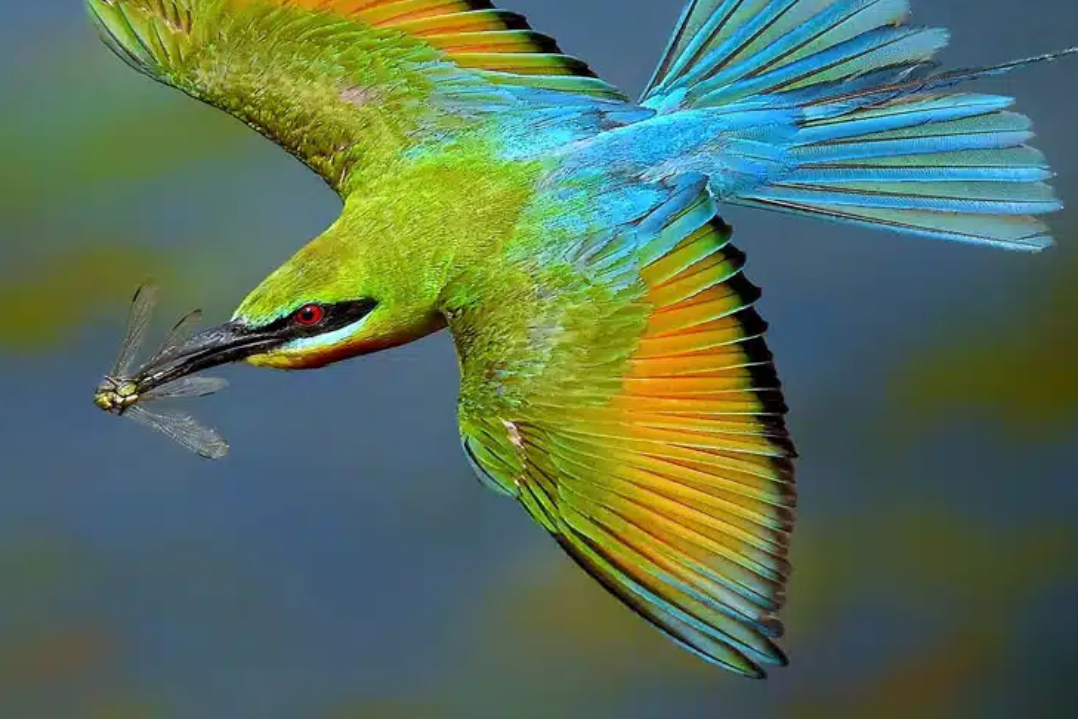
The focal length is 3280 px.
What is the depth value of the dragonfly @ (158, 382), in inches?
The camera is 20.8 in from the dragonfly @ (158, 382).
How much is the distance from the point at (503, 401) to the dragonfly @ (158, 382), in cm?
Best guess: 5.7 cm.
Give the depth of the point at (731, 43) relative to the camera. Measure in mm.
Estimated at 556 mm.
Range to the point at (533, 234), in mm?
Maybe 517 mm.
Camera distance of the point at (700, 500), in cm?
I'd estimate 50.4 cm.
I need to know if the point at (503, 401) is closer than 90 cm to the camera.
yes
